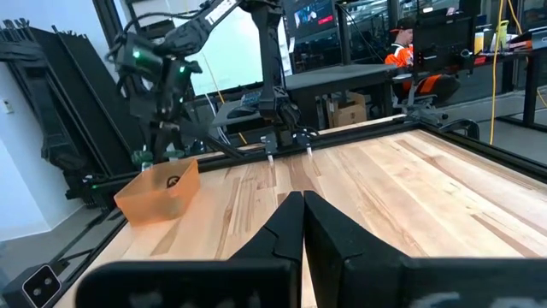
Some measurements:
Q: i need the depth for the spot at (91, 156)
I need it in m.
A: 2.53 m
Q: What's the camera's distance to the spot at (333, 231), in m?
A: 0.07 m
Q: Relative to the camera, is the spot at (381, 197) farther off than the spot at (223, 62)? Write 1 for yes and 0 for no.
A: 0
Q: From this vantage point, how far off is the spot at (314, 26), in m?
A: 1.19 m
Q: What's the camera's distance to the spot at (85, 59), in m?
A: 2.68 m
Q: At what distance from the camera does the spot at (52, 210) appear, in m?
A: 2.58 m
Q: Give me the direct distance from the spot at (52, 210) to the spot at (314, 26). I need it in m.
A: 2.88 m
